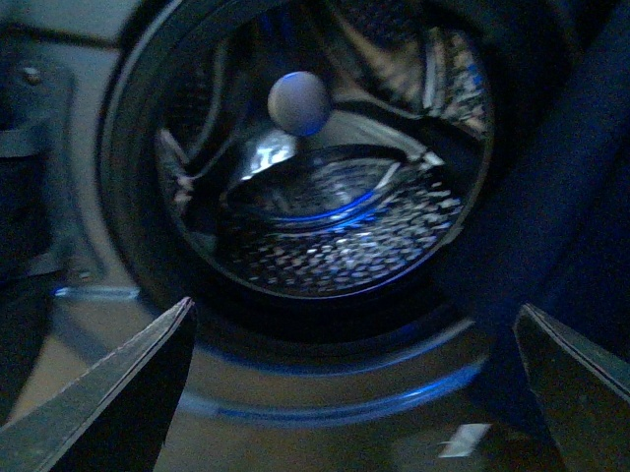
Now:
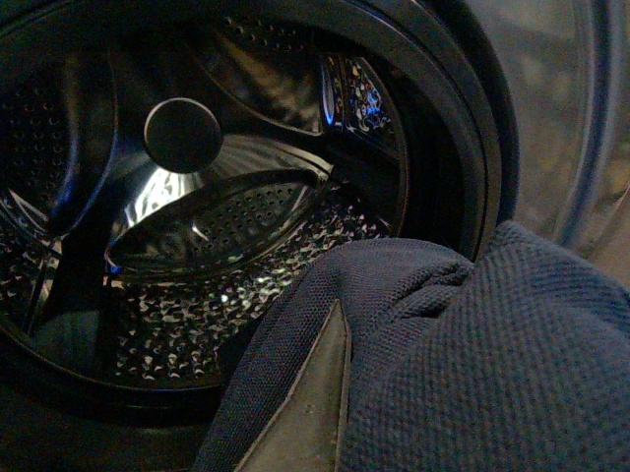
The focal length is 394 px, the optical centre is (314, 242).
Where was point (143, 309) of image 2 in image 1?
[246, 246]
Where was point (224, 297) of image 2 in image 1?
[311, 250]
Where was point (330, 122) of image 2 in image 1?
[428, 107]
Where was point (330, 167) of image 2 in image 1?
[421, 149]
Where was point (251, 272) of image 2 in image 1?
[337, 233]
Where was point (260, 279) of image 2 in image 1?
[343, 240]
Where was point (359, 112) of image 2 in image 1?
[456, 99]
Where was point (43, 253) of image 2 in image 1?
[180, 188]
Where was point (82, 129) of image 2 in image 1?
[222, 92]
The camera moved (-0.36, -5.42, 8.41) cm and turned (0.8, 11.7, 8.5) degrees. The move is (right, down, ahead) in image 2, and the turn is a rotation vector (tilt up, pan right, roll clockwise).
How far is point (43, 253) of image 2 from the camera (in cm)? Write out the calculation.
Match in image 1: (180, 188)
Lens distortion: small
Without the rotation = (180, 188) rotated by (-0.8, -11.7, -8.5) degrees = (76, 217)
Disparity in y = 217 - 253 = -36 px
Pixels from centre = 217 - 242 = -25 px
Depth = (focal length * move down - pixels from centre * move ahead) / disparity = (394 * (-5.42) - (-25) * 8.41) / (-36) = (-2135.48 - (-210.25)) / (-36) = -1925.23 / (-36) = 53.5 cm
